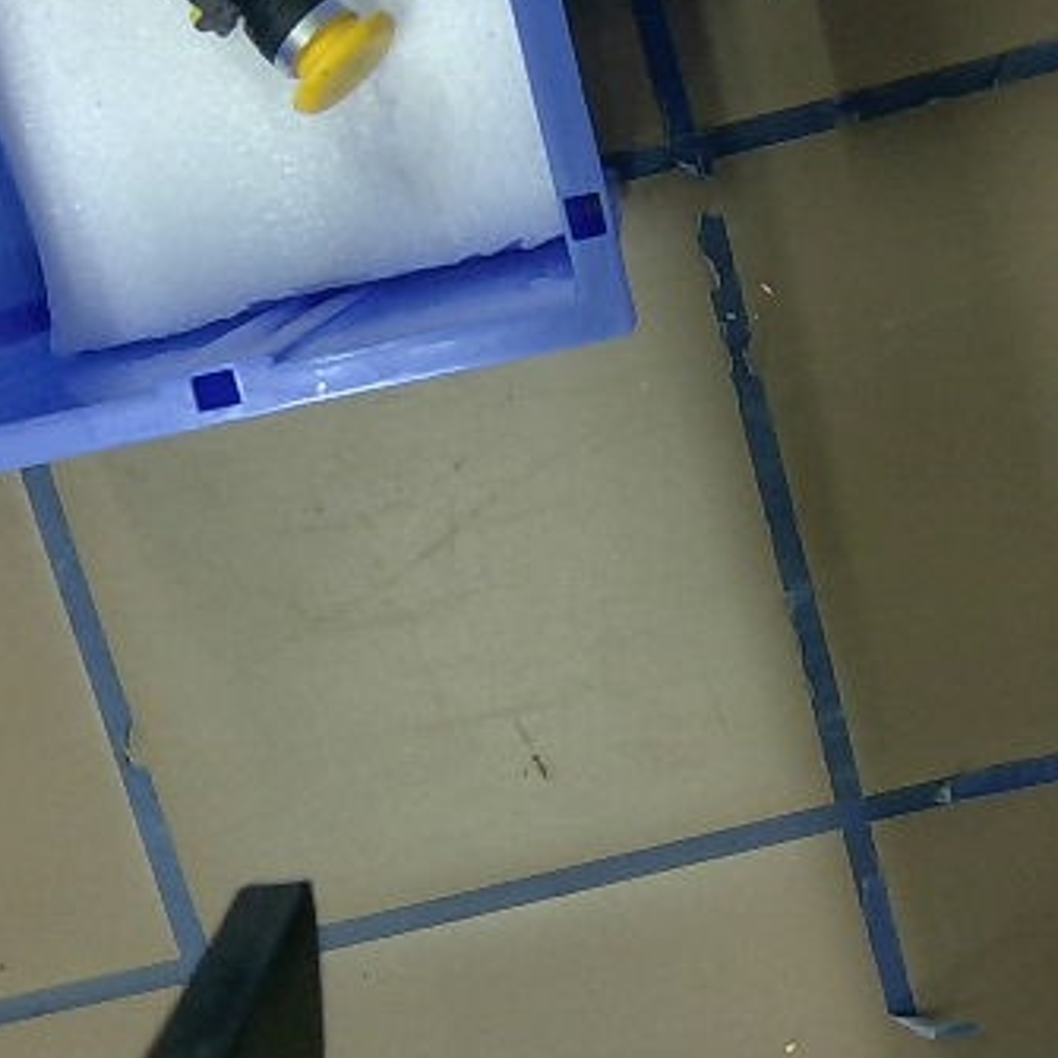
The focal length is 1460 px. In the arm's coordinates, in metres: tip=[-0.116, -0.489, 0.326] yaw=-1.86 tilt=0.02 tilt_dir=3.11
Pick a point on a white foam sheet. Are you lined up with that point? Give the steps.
White foam sheet: at (178, 191)
Going straight down, the gripper lands at: (679, 426)
Error right in the picture ≈ -0.152 m
Error up in the picture ≈ 0.082 m
Picture right, in the arm's axes = (cos(yaw), sin(yaw)) = (cos(-1.86), sin(-1.86)) = (-0.285, -0.958)
Picture up, in the arm's axes = (-sin(yaw), cos(yaw)) = (0.958, -0.285)
Move = error right × picture right + error up × picture up = -0.152 × (-0.285, -0.958) + 0.082 × (0.958, -0.285) = (0.122, 0.122) m
Goal = tip + move = (-0.116, -0.489) + (0.122, 0.122) = (0.006, -0.367) m
Length of the move = √(0.122² + 0.122²) = 0.173 m
Lined up (within 0.02 m)? 0.173 ≥ 0.02, so no
